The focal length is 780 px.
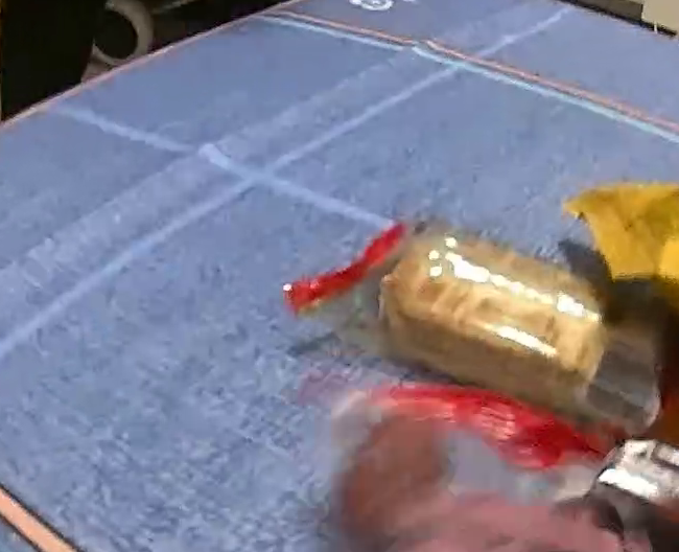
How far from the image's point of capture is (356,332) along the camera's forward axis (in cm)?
22.4

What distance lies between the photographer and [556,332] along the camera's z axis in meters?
0.191

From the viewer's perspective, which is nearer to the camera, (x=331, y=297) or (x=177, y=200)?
(x=331, y=297)

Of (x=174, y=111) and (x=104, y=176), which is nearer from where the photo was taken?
(x=104, y=176)

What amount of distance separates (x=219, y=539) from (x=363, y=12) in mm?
376

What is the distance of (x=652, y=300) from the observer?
0.199 meters

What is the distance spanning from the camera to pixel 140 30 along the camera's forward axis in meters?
1.395

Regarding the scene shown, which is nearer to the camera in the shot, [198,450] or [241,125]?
[198,450]

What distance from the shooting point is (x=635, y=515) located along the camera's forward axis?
134mm

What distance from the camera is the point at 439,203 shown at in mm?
283

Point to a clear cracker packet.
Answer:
(491, 326)

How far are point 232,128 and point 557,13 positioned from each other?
27.1cm

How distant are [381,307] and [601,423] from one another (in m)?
0.066

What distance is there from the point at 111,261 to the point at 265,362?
0.242 feet

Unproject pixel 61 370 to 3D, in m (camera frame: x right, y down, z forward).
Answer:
(-0.080, 0.024, 0.212)

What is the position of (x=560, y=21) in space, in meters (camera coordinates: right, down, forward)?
(0.137, -0.168, 0.472)

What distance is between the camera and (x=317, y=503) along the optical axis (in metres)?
0.176

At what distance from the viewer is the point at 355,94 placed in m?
0.360
